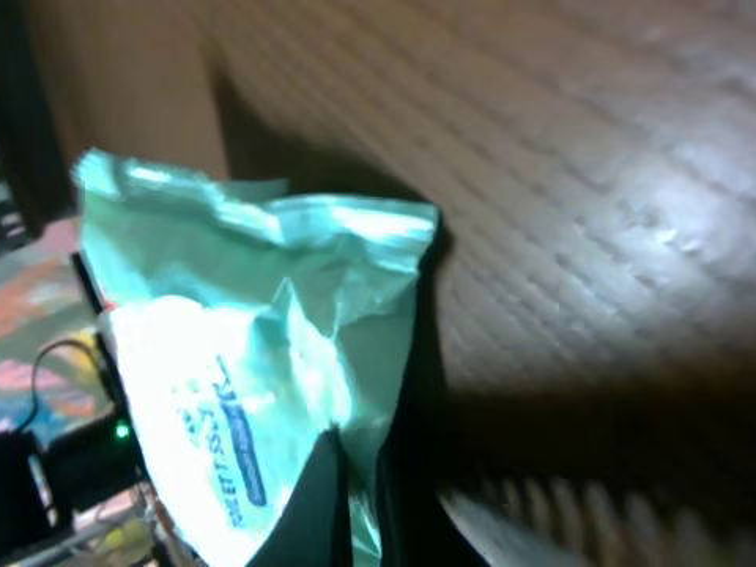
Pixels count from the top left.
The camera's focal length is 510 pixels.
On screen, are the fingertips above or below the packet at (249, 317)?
below
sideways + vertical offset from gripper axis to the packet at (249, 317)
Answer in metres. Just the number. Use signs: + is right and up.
(-0.018, 0.028)
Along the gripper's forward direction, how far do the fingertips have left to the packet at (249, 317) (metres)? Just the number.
0.007
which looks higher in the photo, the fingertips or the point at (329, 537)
the fingertips
